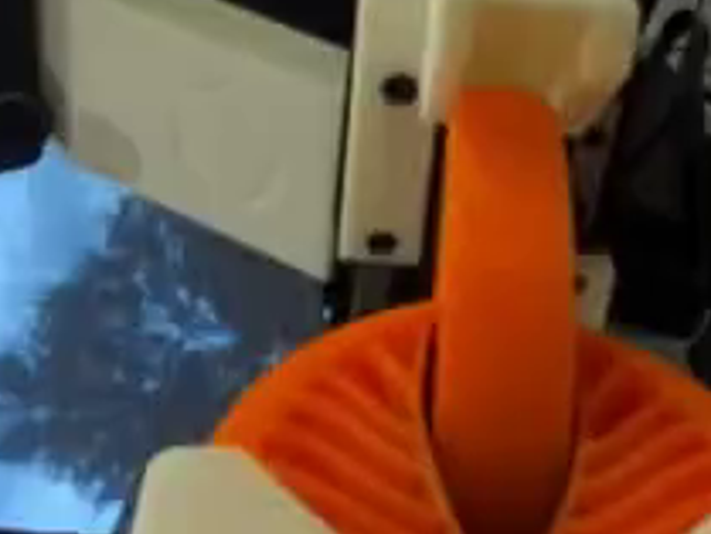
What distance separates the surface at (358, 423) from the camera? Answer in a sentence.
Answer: In this image, the depth of the surface at (358, 423) is roughly 0.139 meters.
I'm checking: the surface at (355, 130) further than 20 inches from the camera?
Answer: no
